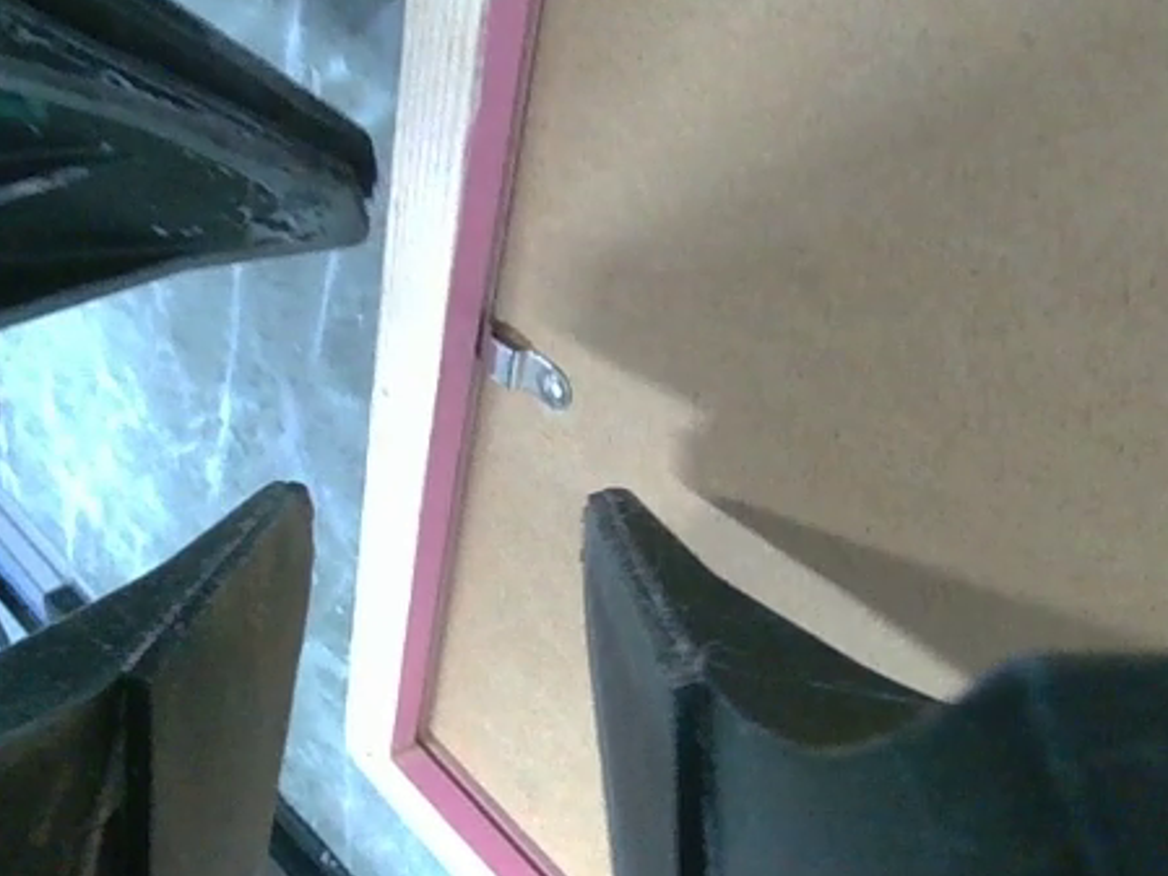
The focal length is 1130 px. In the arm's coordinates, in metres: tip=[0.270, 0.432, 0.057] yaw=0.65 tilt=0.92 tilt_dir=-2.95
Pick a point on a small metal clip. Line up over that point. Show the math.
Small metal clip: pixel (521, 370)
Where the gripper would land: (607, 429)
Error right in the picture ≈ -0.017 m
Error up in the picture ≈ 0.003 m
Picture right, in the arm's axes = (cos(yaw), sin(yaw)) = (cos(0.65), sin(0.65)) = (0.796, 0.605)
Picture up, in the arm's axes = (-sin(yaw), cos(yaw)) = (-0.605, 0.796)
Move = error right × picture right + error up × picture up = -0.017 × (0.796, 0.605) + 0.003 × (-0.605, 0.796) = (-0.015, -0.008) m
Goal = tip + move = (0.270, 0.432) + (-0.015, -0.008) = (0.255, 0.424) m
Distance to move = √((-0.015)² + (-0.008)²) = 0.017 m
Already lined up (within 0.02 m)? 0.017 < 0.02, so yes
